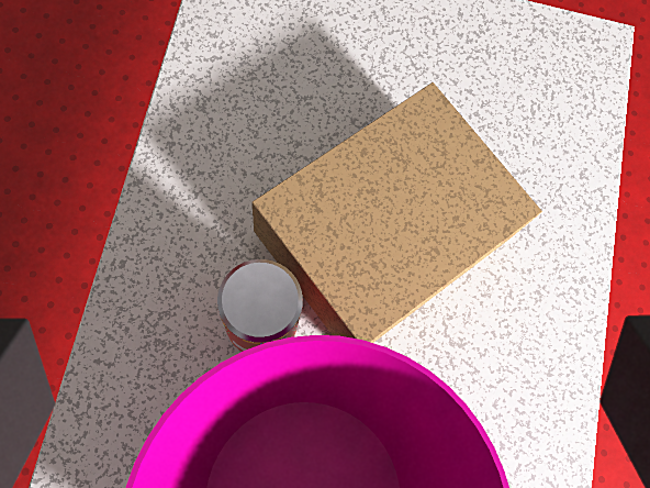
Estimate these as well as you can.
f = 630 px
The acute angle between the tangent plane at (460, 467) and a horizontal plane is 83 deg.
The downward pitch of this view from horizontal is 72 deg.
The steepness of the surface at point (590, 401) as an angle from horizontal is 0 deg.
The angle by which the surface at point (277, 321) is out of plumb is 90 deg.
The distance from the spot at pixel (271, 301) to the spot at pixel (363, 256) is 10.0 cm.
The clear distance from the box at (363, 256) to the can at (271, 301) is 1.4 cm.
